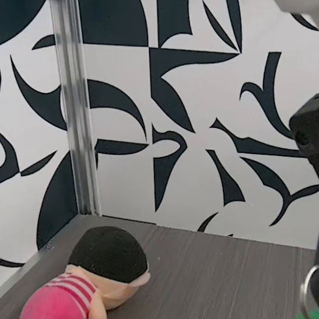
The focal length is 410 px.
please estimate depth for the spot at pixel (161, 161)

80 cm.

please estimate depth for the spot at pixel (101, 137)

83 cm.

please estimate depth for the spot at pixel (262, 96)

69 cm.

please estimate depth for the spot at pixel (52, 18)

75 cm.

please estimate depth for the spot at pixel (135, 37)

74 cm.

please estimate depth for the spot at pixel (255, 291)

58 cm.

